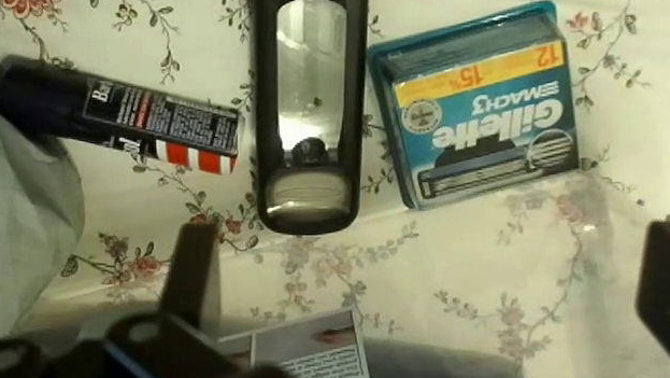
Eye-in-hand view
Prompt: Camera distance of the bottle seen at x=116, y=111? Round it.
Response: 16 in

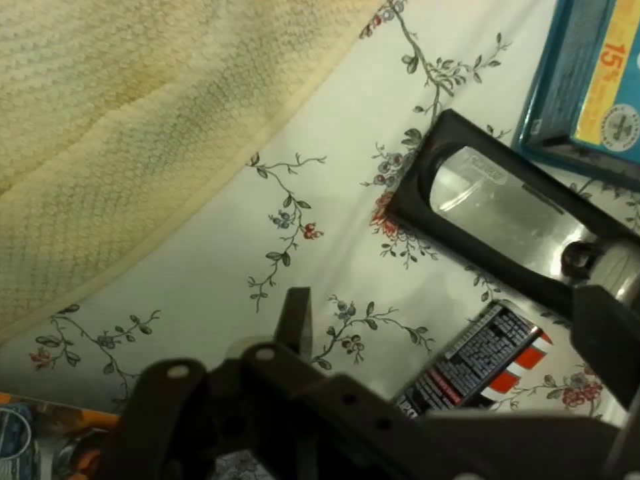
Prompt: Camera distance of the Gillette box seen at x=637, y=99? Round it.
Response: 8 in

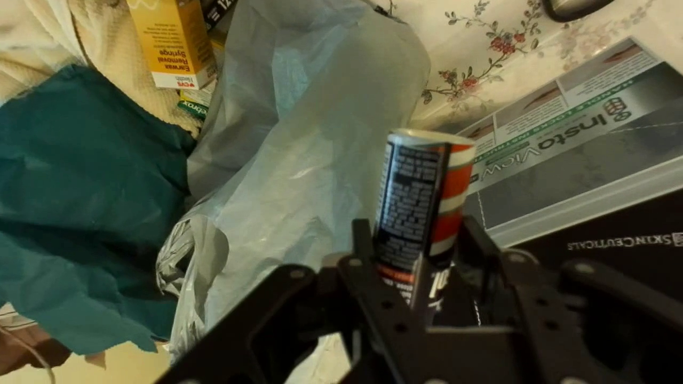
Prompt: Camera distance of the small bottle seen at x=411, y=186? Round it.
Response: 6 in

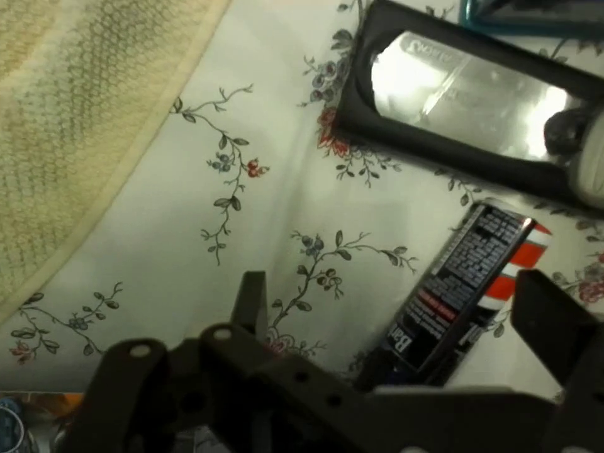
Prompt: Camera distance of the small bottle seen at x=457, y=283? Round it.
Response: 8 in

